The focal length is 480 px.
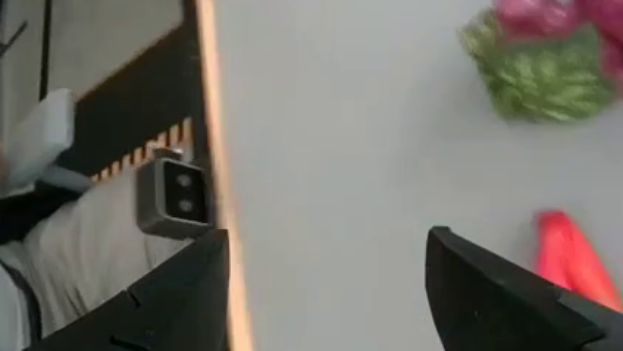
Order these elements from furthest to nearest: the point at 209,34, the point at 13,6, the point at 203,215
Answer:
the point at 13,6 > the point at 209,34 > the point at 203,215

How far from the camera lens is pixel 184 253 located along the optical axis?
0.09 m

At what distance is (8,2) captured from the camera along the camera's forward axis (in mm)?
2763

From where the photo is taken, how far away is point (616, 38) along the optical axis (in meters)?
0.20

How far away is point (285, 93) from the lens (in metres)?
0.33

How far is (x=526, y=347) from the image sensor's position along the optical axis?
0.07m

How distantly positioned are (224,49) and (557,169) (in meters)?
0.26

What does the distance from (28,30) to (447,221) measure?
2.94 m

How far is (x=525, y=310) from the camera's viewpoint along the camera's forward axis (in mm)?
70

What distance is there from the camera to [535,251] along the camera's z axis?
0.741 feet

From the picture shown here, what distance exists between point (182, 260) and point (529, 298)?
5.7 cm

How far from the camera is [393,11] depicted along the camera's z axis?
0.30m

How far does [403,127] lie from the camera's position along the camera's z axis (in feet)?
0.91

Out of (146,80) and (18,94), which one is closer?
(146,80)

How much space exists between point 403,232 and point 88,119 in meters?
1.96

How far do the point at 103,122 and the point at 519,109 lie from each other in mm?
1910

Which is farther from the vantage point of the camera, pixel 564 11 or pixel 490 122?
pixel 490 122

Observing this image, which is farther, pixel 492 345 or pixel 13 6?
pixel 13 6

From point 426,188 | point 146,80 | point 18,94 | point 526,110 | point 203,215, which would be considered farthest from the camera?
point 18,94

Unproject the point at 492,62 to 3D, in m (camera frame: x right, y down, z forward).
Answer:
(0.082, -0.051, 0.219)

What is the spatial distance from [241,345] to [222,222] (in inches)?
3.22

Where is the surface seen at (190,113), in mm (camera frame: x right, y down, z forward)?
(-96, -49, 374)

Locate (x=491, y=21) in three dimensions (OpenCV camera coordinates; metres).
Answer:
(0.084, -0.072, 0.224)
